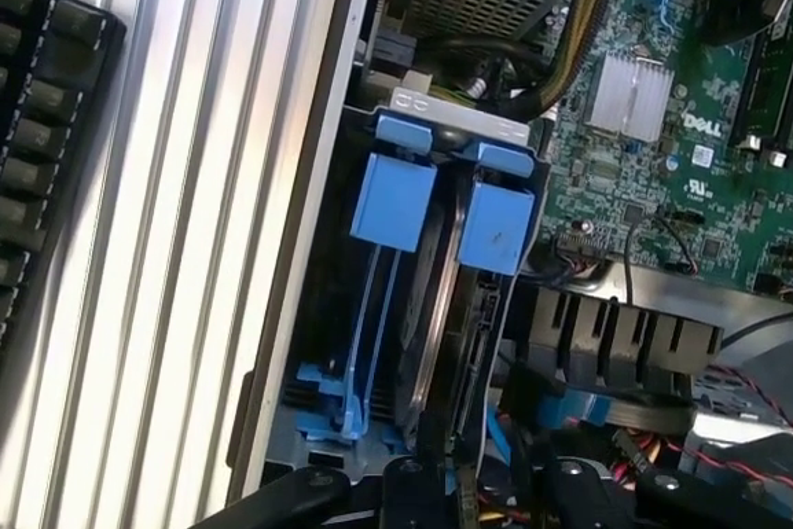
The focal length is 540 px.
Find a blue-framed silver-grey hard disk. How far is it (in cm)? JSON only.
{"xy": [472, 338], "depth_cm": 18.0}
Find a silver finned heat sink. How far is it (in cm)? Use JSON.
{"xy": [634, 96], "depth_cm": 31.1}
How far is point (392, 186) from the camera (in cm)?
16.4
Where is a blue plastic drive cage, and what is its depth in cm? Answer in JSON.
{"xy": [325, 411], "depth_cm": 20.5}
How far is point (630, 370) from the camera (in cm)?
25.4
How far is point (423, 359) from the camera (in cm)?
18.2
